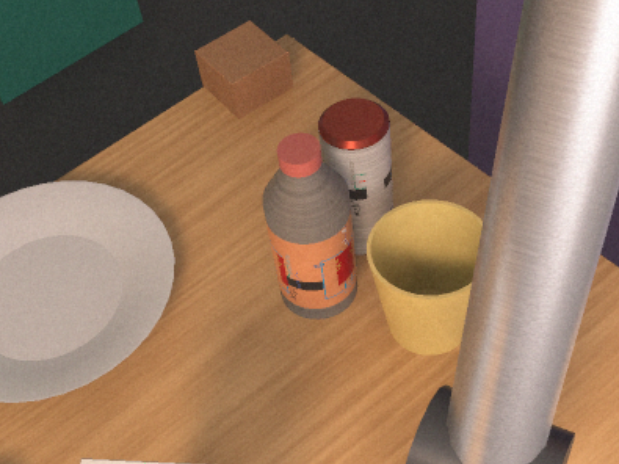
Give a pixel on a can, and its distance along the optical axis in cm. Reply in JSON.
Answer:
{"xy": [359, 160], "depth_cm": 70.3}

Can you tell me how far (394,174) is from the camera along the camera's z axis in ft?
2.79

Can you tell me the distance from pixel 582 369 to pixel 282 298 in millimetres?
235

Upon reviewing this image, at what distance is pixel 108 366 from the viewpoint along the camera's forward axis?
0.72 metres

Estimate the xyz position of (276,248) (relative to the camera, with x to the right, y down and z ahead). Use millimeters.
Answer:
(-25, 12, 707)

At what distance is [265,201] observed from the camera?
68.7cm

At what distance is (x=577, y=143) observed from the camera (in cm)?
37.4

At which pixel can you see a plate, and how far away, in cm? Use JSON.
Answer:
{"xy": [41, 292], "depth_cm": 79.8}

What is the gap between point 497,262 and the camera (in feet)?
1.39

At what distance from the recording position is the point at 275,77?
2.976 feet

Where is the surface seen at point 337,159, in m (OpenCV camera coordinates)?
(0.021, -0.054, 0.706)

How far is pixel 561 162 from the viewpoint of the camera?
1.245ft

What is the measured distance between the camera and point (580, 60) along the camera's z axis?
354mm

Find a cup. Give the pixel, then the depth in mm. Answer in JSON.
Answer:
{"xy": [425, 265], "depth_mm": 745}

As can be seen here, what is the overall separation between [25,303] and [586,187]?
542 mm
